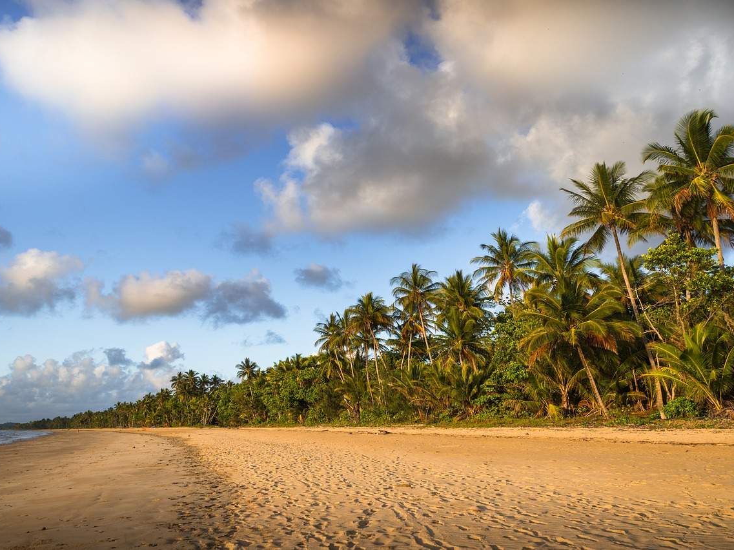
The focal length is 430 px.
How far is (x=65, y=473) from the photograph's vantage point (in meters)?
12.6

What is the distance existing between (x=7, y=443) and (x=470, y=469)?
46366 millimetres

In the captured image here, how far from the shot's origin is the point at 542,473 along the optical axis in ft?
30.1

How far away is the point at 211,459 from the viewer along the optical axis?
15044 millimetres

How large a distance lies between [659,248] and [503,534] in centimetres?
1774

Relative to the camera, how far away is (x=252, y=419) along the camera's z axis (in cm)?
6098

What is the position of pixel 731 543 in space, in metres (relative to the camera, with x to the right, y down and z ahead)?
(3.67, 2.72, 4.41)

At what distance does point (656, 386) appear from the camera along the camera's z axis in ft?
63.1

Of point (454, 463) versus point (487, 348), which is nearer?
point (454, 463)

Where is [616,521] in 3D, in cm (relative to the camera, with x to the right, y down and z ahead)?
(309, 306, 542)

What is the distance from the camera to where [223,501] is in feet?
24.2

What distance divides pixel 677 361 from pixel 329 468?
14.3 meters

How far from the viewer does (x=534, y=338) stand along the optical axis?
21.2m

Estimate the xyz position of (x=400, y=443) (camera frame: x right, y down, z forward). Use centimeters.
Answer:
(139, 702, 1801)

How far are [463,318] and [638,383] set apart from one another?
11.0m

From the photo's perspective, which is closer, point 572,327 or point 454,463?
point 454,463

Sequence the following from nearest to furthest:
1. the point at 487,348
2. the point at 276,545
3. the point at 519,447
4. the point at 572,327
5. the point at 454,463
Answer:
the point at 276,545 < the point at 454,463 < the point at 519,447 < the point at 572,327 < the point at 487,348

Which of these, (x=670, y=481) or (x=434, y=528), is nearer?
(x=434, y=528)

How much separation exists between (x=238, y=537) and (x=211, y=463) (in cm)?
961

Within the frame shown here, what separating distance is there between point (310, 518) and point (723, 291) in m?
20.5

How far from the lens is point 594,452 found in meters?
12.3

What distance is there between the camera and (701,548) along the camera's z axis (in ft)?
14.2

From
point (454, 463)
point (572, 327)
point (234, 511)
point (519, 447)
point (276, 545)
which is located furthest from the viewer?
point (572, 327)
